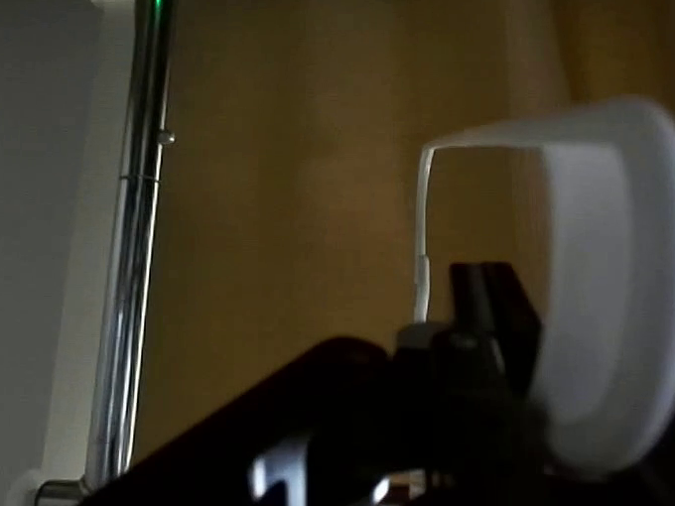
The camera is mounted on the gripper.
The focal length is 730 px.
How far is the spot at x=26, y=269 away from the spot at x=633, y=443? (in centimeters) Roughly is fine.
approximately 123 centimeters

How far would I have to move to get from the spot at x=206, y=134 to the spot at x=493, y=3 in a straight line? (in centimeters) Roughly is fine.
approximately 47 centimeters

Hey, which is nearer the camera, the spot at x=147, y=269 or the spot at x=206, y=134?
the spot at x=147, y=269

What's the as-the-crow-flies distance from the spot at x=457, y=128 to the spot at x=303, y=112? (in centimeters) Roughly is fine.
approximately 23 centimeters

